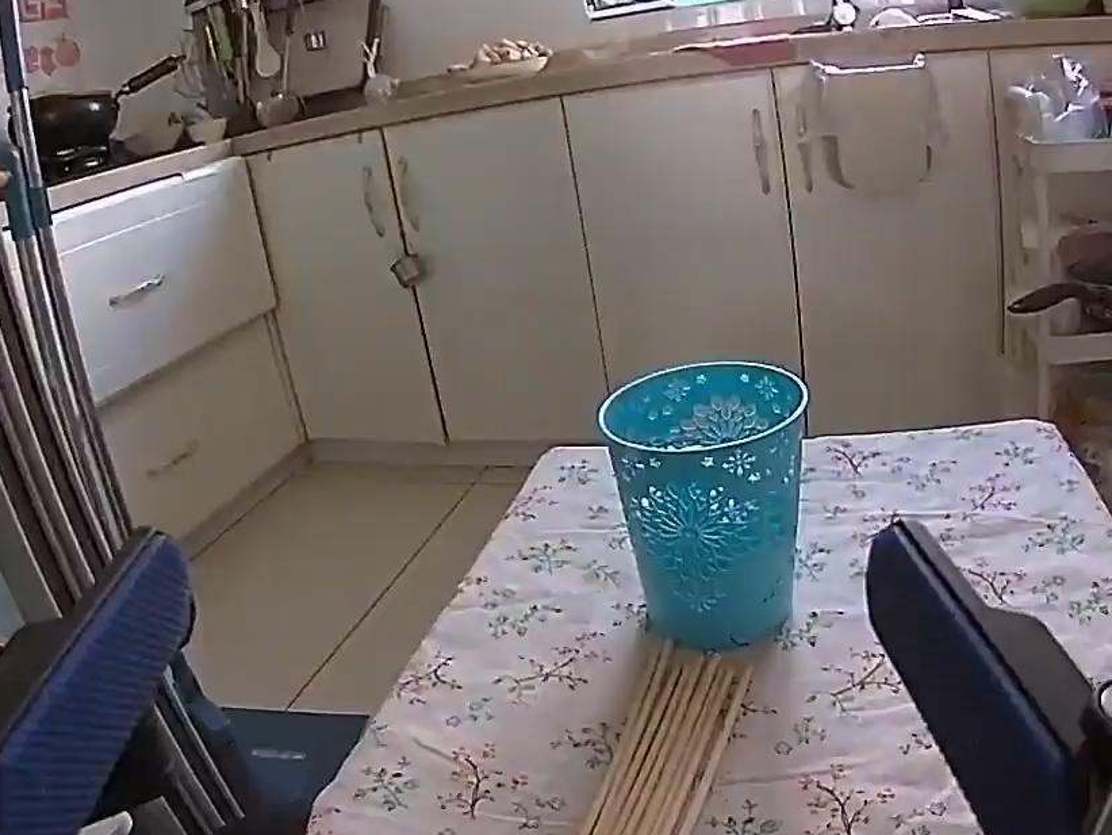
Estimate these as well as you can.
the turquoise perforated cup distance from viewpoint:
17.9 in
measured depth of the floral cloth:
13.6 in
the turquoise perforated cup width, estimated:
4.2 in
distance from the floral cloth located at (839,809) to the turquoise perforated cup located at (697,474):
8.1 in
